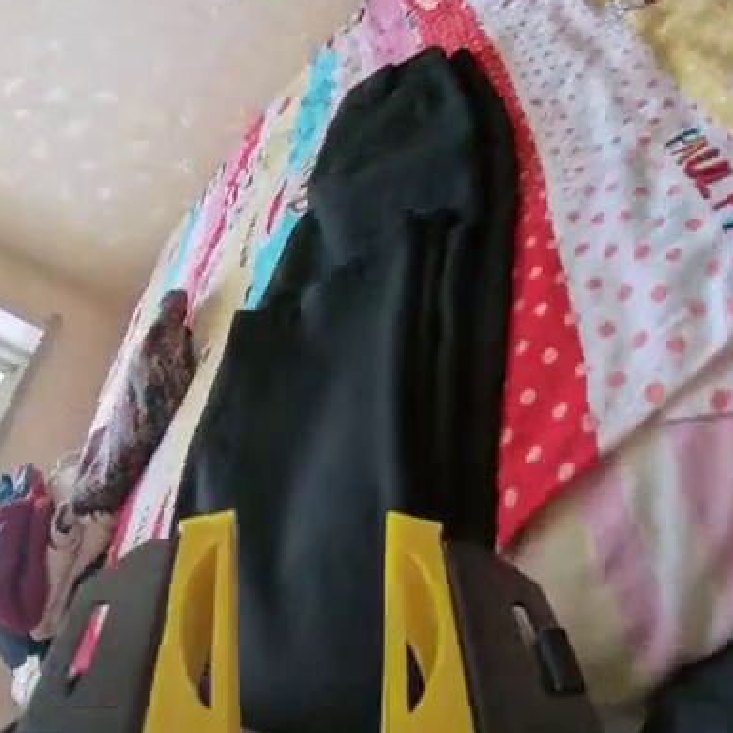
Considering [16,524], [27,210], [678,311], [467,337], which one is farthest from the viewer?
[27,210]

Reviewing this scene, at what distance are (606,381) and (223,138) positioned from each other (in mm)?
1756

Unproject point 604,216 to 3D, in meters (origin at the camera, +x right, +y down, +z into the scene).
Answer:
(0.125, -0.085, 0.273)

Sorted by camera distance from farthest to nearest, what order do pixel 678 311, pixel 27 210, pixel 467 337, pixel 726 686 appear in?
pixel 27 210
pixel 467 337
pixel 678 311
pixel 726 686

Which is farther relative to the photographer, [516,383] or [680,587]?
[516,383]

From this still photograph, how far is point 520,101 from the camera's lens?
0.434m

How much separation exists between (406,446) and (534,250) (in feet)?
0.463

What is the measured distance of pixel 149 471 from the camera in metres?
0.725

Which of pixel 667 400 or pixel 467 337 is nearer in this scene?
pixel 667 400

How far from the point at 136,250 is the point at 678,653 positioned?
7.173ft

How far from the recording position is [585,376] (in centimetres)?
22.5

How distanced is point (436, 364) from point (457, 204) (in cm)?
13.8

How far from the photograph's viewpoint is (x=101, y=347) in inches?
79.89

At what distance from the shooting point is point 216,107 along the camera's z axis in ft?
5.290

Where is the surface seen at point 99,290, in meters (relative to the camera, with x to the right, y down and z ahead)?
(-1.120, -0.382, 2.148)

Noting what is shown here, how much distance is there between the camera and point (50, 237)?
6.341ft

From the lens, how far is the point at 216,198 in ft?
4.866

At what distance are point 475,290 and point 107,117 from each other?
178.1cm

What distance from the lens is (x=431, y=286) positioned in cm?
31.5

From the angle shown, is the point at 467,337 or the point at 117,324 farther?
the point at 117,324

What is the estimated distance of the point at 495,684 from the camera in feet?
0.229

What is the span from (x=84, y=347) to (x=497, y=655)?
222.6 centimetres

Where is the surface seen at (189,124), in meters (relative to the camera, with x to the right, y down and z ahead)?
(-0.541, -0.822, 1.655)
